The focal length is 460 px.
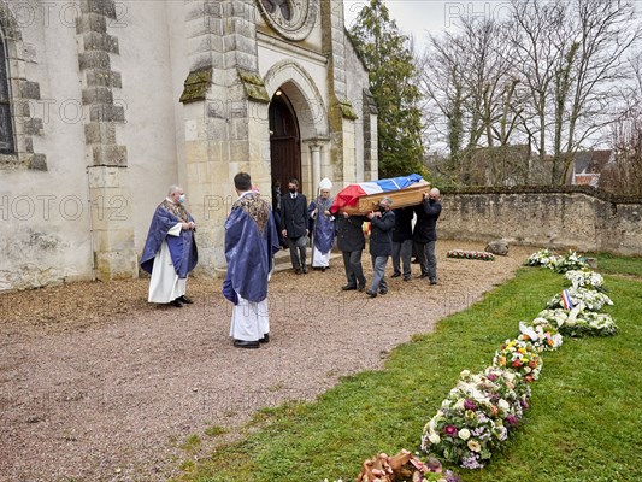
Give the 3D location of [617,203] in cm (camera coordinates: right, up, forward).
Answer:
(808, 104, 1252)

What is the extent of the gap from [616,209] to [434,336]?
10007mm

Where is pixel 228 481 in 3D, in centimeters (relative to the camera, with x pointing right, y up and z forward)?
(-55, -143, 274)

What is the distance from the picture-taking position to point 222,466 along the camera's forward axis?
9.52ft

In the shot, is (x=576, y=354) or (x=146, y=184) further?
(x=146, y=184)

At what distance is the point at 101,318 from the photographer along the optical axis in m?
6.50

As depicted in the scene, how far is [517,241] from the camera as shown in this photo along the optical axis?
46.4 ft

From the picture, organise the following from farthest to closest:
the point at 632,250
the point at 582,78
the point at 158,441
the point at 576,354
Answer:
the point at 582,78 > the point at 632,250 > the point at 576,354 > the point at 158,441

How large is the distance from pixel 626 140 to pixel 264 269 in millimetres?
20596

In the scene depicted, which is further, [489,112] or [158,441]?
[489,112]

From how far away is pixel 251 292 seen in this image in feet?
16.8

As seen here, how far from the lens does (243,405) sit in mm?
3724

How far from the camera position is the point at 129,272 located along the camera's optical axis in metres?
8.86

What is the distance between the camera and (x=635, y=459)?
3068 millimetres

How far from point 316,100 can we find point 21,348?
851 centimetres

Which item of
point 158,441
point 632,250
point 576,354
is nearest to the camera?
point 158,441

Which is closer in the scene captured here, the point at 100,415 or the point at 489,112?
the point at 100,415

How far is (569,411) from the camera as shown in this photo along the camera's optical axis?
143 inches

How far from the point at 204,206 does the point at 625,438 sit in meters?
7.52

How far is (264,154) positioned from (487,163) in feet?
61.5

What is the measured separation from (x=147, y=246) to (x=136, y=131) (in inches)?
124

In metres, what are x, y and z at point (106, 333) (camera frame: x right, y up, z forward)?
(-2.71, -1.17, 5.82)

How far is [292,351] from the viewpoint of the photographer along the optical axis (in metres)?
5.02
